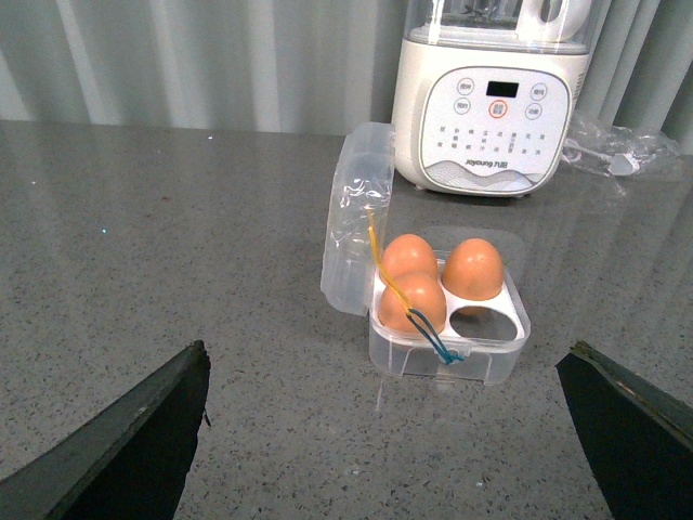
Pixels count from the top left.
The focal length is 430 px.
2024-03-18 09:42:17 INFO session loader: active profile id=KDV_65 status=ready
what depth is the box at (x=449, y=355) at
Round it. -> 0.25 m
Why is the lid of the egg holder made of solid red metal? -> It isn't; the lid is clear, see-through plastic.
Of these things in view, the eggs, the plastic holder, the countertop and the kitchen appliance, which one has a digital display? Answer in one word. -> Appliance
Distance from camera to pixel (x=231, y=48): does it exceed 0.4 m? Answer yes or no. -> Yes
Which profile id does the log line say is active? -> KDV_65
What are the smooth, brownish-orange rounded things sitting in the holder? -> They are eggs.
